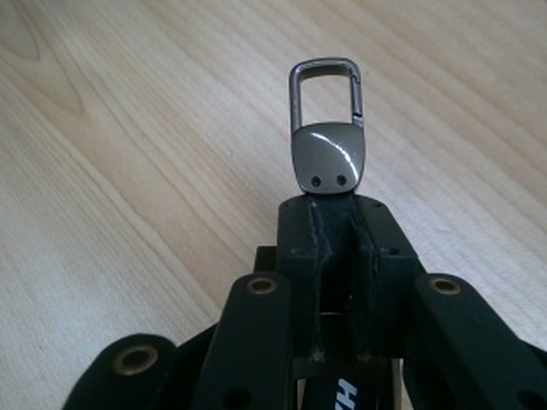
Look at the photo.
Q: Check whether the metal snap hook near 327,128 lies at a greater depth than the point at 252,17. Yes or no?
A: No.
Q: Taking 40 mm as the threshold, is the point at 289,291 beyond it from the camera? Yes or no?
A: Yes.
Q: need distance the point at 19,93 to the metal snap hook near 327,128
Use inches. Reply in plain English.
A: The vector from the point at 19,93 to the metal snap hook near 327,128 has a length of 6.6 in.
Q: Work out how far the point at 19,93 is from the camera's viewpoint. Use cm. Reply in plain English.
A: The point at 19,93 is at a depth of 18.2 cm.
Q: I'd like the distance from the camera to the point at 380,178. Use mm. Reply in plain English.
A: Looking through the camera, the point at 380,178 is about 152 mm away.
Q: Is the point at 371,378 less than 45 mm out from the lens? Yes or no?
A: No.
